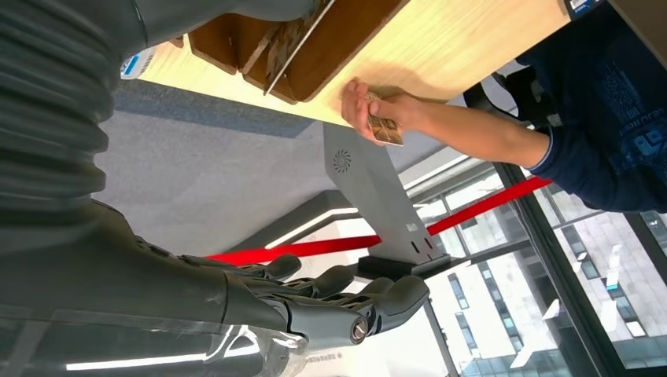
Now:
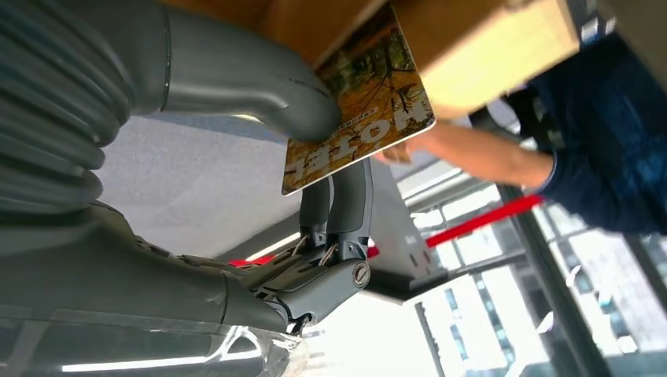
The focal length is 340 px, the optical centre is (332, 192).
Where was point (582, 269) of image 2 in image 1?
[588, 255]
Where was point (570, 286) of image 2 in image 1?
[577, 272]
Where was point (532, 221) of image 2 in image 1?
[535, 207]
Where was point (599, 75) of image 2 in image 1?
[596, 51]
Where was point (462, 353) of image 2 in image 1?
[469, 343]
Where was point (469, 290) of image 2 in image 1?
[475, 279]
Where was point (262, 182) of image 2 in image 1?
[264, 177]
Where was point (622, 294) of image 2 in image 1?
[629, 278]
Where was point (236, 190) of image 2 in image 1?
[238, 185]
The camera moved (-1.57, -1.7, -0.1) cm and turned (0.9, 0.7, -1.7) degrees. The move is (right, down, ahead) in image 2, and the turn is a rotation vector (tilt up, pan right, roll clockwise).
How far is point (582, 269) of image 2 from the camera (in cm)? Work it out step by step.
In image 1: (588, 255)
Lens distortion: small
With the camera's turn undone = (588, 255) rotated by (-0.9, -0.7, 1.7) degrees = (580, 267)
Parallax in x = 580 - 582 = -2 px, too small to triangulate
Depth ≈ 305.5 cm
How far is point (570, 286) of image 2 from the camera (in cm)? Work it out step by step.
In image 1: (577, 272)
Lens distortion: small
With the camera's turn undone = (577, 272) rotated by (-0.9, -0.7, 1.7) degrees = (569, 284)
Parallax in y = 284 - 286 = -2 px, too small to triangulate
Depth ≈ 302.7 cm
